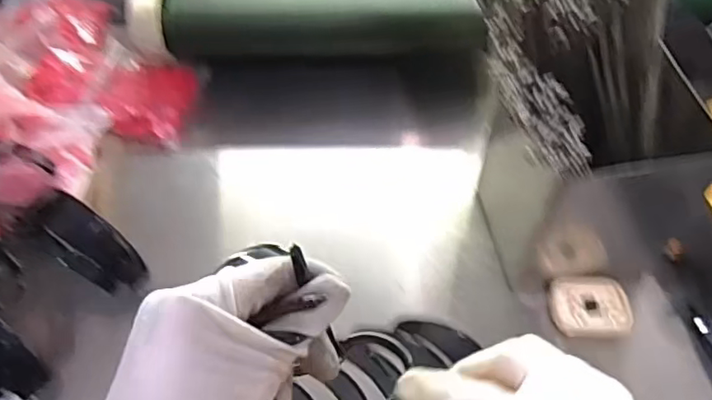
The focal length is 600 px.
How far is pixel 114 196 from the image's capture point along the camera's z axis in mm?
733

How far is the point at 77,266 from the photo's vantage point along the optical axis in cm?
59.2

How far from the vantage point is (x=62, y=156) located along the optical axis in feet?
2.31

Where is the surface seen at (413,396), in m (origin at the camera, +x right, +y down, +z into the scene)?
(0.025, 0.085, 0.259)

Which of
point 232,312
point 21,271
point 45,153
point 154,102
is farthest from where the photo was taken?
point 154,102

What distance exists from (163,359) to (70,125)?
585 mm

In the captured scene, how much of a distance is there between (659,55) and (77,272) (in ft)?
1.97

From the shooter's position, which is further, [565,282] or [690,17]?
[690,17]

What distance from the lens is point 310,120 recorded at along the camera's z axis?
80.7 centimetres

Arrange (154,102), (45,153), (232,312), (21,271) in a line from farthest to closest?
(154,102), (45,153), (21,271), (232,312)

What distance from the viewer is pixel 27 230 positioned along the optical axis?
0.58 meters

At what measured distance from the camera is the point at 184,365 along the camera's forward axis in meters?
0.22

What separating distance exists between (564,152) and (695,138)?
257mm

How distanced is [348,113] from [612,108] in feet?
1.21

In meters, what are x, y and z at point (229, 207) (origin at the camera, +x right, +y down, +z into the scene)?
(-0.167, 0.010, 0.786)

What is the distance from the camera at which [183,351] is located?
22.3 cm

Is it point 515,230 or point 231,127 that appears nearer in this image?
point 515,230

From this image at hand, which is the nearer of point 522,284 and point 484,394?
point 484,394

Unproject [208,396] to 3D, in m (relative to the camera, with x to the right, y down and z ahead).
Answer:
(-0.055, 0.073, 0.222)

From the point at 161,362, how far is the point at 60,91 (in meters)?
0.64

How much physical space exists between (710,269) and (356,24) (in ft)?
1.69

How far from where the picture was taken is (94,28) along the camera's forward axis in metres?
0.85

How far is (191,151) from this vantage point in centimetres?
77.0
